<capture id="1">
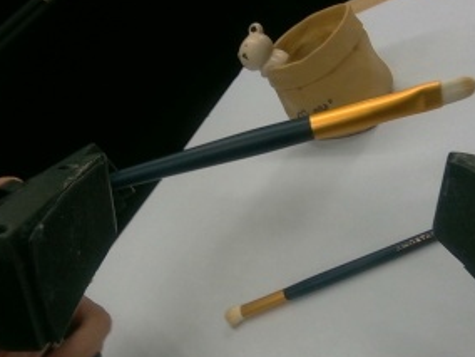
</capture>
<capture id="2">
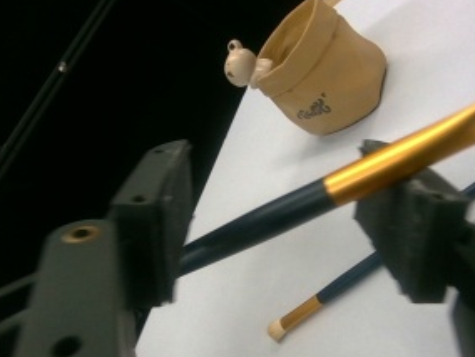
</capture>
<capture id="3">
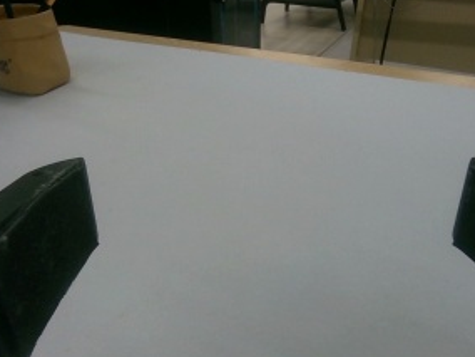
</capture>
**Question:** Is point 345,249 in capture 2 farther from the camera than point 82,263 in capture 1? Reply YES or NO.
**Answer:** YES

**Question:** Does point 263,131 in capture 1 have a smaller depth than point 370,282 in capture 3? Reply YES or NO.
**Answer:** YES

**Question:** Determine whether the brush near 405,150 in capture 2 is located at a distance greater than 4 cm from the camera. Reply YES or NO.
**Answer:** YES

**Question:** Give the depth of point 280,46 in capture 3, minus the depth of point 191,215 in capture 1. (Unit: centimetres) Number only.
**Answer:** 246.4

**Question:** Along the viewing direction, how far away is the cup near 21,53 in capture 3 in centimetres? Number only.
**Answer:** 36.6

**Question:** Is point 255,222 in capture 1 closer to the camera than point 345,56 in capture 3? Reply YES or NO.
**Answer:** YES

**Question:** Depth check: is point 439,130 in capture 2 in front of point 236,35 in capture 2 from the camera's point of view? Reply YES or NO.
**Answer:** YES

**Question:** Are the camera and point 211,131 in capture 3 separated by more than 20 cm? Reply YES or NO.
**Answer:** YES

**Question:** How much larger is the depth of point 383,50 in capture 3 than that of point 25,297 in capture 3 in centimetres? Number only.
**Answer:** 135.0

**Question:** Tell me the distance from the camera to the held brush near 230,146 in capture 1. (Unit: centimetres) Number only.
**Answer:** 12.1

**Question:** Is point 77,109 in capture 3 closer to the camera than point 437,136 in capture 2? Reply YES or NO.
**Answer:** NO

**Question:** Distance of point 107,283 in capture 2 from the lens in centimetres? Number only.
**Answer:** 6.3

